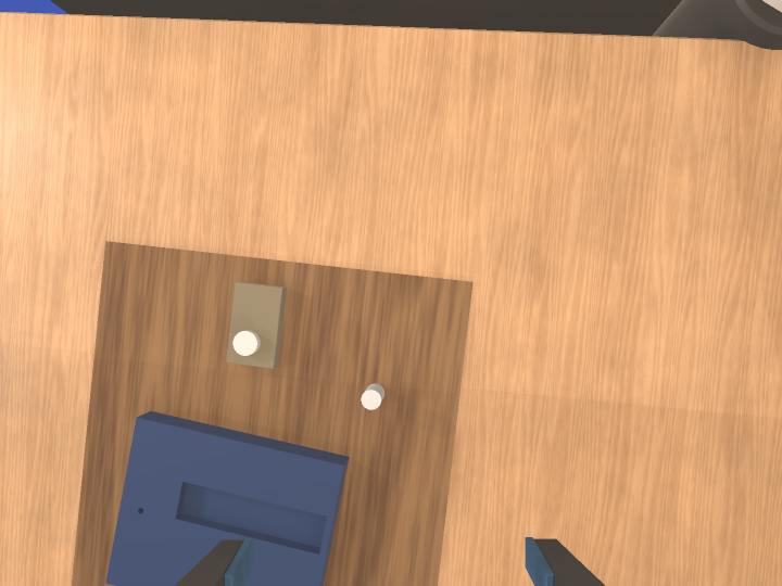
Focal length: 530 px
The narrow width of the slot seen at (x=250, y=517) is 2.8 cm.
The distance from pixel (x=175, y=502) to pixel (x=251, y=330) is 13.7 cm.
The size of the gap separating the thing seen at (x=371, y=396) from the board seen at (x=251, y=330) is 6.9 cm.
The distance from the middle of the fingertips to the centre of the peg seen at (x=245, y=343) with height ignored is 13.0 cm.
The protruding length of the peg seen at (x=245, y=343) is 0.6 cm.
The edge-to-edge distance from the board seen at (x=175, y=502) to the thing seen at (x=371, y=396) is 4.5 cm.
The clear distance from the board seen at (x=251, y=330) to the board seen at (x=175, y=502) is 5.2 cm.
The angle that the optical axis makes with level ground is 85 deg.
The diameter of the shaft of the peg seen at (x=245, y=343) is 1.8 cm.
